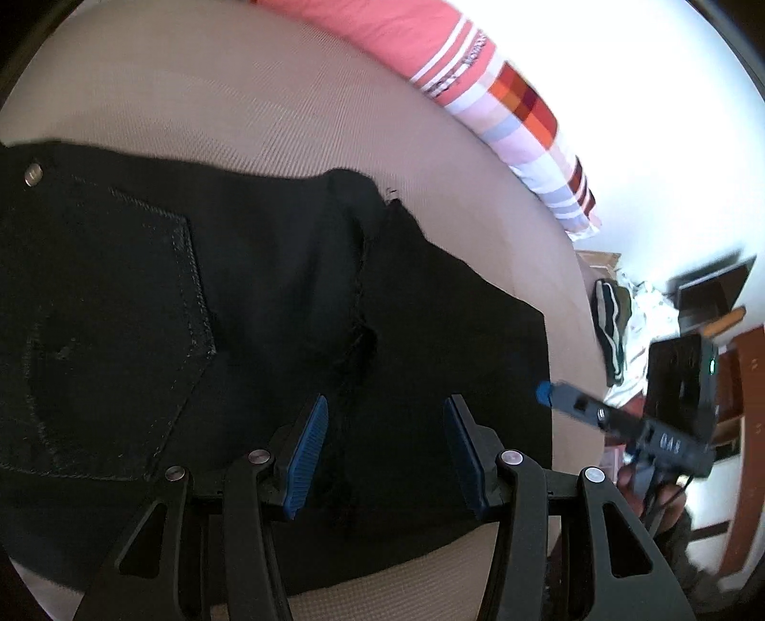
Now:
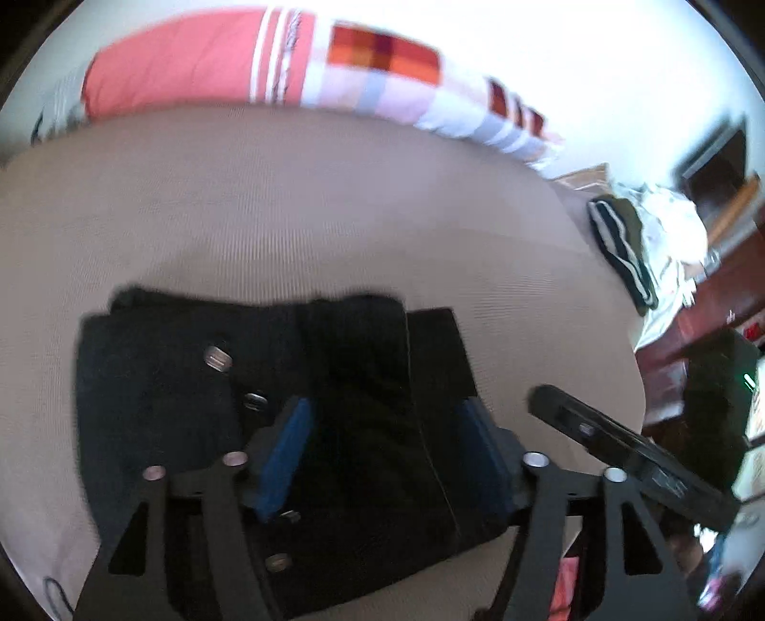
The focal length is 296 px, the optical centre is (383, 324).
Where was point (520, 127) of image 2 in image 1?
[579, 203]
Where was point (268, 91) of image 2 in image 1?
[432, 82]
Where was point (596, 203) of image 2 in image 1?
[603, 283]
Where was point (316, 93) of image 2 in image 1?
[464, 106]
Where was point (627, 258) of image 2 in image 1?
[612, 336]
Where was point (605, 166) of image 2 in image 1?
[619, 256]
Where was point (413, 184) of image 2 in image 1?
[512, 216]
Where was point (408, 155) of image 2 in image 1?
[508, 191]
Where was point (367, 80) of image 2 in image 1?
[506, 119]
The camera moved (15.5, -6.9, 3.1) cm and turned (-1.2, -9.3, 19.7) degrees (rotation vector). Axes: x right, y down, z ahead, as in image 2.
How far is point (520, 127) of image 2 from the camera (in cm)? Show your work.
In image 1: (579, 203)
Lens distortion: too large to triangulate
Estimated depth ~ 43.3 cm
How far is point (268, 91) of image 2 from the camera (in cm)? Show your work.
In image 1: (432, 82)
Lens distortion: too large to triangulate
Estimated depth ~ 29.2 cm
